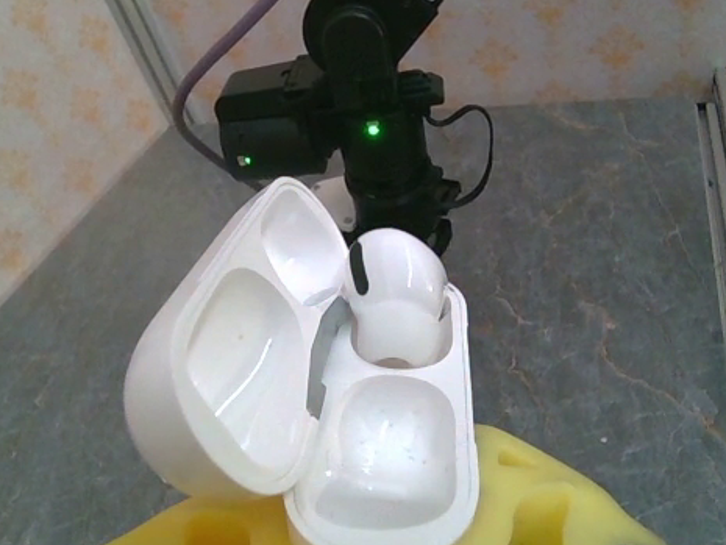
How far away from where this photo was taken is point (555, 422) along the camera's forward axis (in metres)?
0.41

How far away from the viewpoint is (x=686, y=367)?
418 millimetres

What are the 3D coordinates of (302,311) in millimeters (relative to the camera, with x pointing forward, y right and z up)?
(81, -8, -5)

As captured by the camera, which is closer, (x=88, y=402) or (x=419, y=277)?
(x=419, y=277)

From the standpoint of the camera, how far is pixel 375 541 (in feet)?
0.20

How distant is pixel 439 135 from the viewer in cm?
71.1

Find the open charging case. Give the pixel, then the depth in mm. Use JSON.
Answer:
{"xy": [383, 475], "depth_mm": 69}

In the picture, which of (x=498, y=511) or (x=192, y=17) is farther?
(x=192, y=17)

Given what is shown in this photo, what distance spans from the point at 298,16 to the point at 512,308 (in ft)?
1.65

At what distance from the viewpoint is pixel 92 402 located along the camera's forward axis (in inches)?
21.09

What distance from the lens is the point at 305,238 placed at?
0.326ft

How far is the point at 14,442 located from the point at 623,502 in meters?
0.48

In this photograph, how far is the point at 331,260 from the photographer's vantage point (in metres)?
0.10

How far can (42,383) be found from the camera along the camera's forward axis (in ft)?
1.87

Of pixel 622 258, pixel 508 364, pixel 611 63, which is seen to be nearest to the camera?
pixel 508 364

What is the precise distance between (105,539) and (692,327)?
1.455ft

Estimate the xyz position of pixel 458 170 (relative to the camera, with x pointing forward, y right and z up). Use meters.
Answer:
(0.650, 0.101, 0.108)

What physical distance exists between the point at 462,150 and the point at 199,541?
0.64 meters
